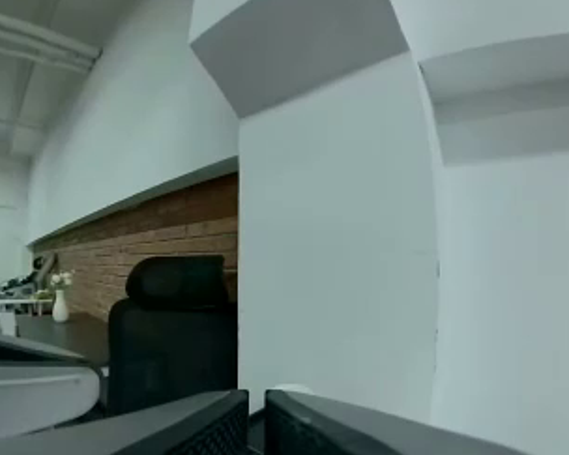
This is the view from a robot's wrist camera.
Let me check the distance from pixel 474,163 to pixel 343,227.
a. 54.2 centimetres b. 31.1 centimetres c. 17.8 centimetres d. 10.2 centimetres
b
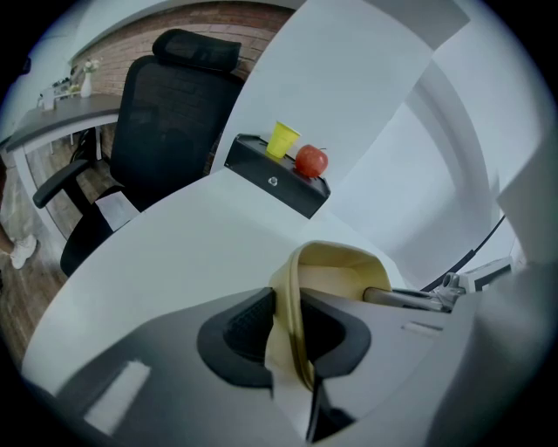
Let me check the distance from pixel 367,221 to pixel 171,302.
a. 78.2 centimetres b. 39.3 centimetres c. 19.8 centimetres d. 9.9 centimetres
a
